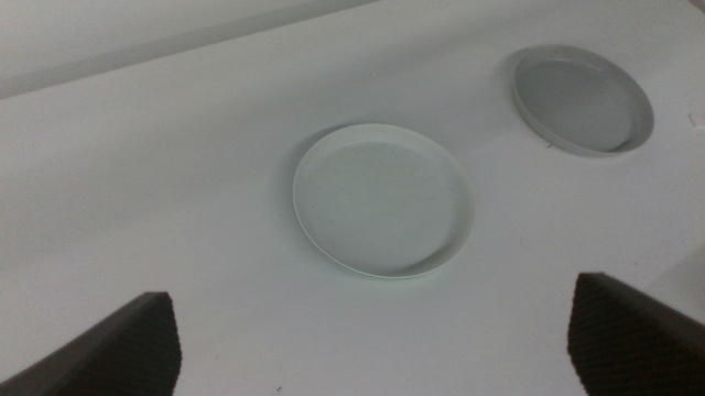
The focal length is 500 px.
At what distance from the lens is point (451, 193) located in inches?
21.15

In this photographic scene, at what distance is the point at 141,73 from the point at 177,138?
101 millimetres

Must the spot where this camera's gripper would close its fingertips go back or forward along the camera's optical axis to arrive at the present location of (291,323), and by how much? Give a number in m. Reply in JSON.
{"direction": "forward", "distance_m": 0.326}

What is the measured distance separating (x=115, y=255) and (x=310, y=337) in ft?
0.625

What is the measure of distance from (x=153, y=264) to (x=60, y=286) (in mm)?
76

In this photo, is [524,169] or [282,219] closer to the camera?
[282,219]

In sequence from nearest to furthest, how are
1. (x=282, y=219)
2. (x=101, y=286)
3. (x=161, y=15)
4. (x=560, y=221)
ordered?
(x=101, y=286) → (x=282, y=219) → (x=560, y=221) → (x=161, y=15)

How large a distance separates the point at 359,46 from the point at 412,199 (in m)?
0.233

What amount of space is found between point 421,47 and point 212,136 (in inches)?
11.75

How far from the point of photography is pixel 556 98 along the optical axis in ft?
2.092

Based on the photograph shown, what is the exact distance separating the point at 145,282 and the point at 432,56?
0.437 meters

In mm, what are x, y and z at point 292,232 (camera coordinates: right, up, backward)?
(-65, -32, -491)

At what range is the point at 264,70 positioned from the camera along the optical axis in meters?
0.595

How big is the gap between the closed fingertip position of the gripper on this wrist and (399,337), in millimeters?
349

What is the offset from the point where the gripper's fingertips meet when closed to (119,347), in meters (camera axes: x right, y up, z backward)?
(-0.048, 0.001, 0.025)

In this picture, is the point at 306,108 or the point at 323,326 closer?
the point at 323,326

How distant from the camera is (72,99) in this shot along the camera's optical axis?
53.2cm

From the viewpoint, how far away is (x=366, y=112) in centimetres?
58.7

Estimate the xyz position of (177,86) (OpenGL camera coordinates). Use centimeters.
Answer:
(-20.2, 12.9, -56.3)

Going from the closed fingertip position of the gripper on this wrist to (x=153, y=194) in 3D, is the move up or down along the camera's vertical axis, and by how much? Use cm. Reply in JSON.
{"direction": "up", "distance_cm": 3.5}

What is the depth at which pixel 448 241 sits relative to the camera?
1.656 ft

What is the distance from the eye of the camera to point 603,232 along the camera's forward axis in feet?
1.790

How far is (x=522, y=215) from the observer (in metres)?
0.542

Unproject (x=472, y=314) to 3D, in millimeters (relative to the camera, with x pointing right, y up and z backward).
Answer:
(108, -108, -475)

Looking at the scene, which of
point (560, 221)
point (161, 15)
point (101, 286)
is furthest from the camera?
point (161, 15)

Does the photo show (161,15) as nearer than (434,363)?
No

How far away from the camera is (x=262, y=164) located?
0.527 metres
